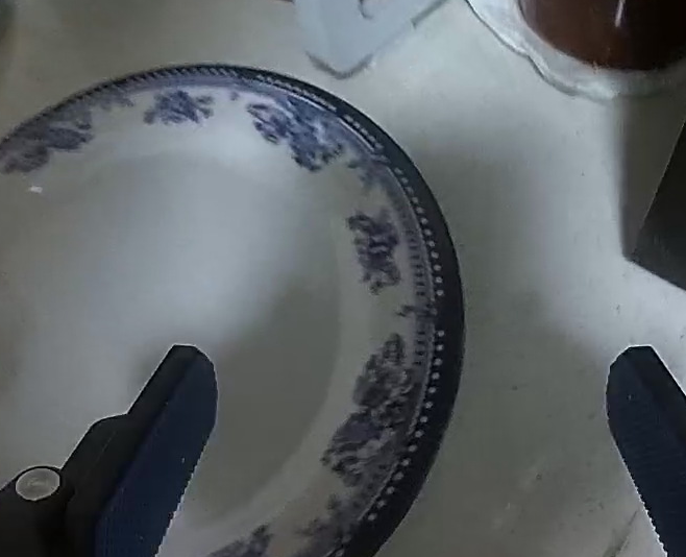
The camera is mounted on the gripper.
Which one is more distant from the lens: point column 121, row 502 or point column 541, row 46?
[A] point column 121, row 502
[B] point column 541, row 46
B

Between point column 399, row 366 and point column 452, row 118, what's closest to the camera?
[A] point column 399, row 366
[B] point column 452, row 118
A

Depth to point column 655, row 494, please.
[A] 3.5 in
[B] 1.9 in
A

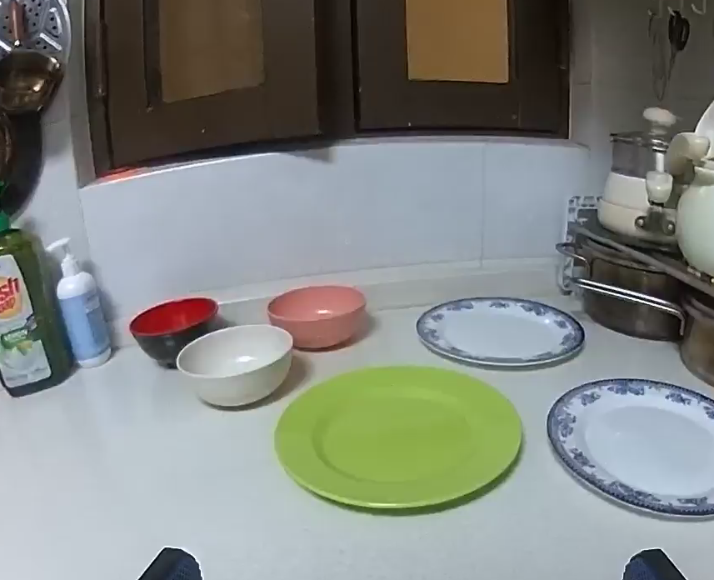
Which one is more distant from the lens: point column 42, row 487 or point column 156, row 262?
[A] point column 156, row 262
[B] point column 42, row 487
A

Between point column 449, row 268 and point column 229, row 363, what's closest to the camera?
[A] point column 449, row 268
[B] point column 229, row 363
B

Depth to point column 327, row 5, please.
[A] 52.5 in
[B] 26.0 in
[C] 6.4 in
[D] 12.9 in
B

